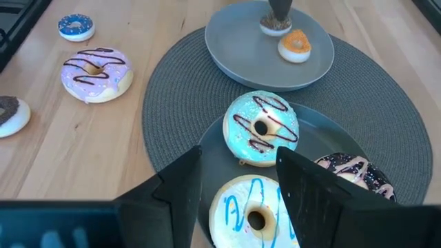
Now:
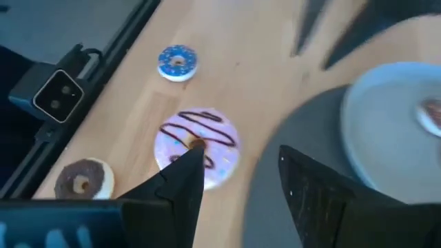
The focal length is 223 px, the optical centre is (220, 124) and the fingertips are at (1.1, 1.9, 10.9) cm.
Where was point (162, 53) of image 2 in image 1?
[60, 20]
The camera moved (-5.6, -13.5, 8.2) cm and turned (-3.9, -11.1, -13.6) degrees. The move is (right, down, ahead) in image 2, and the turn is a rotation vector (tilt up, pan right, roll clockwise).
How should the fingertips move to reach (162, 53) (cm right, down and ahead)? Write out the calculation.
In image 1: (60, 20)
Lens distortion: small
Without the rotation = (60, 20) rotated by (3.9, 11.1, 13.6) degrees = (141, -16)
Disparity in y = -16 − 53 = -69 px
Pixels from centre = -16 − 124 = -140 px
Depth = (focal length × move down − pixels from centre × move ahead) ÷ disparity = (223 × (-13.5) − (-140) × 8.2) ÷ (-69) = (-3010.5 − (-1148)) ÷ (-69) = -1862.5 ÷ (-69) = 27.0 cm
Right of the camera = (x − centre x) × depth ÷ focal length = (162 − 220) × 27.0 ÷ 223 = -7.0 cm
Down from the camera = (y − centre y) × depth ÷ focal length = (53 − 124) × 27.0 ÷ 223 = -8.6 cm
From the fingertips = (right, down, depth) − fingertips = (-7.0, -8.6, 27.0) − (1.1, 1.9, 10.9) = (-8.1, -10.5, 16.1) cm
Is that point where the fingertips would close? no
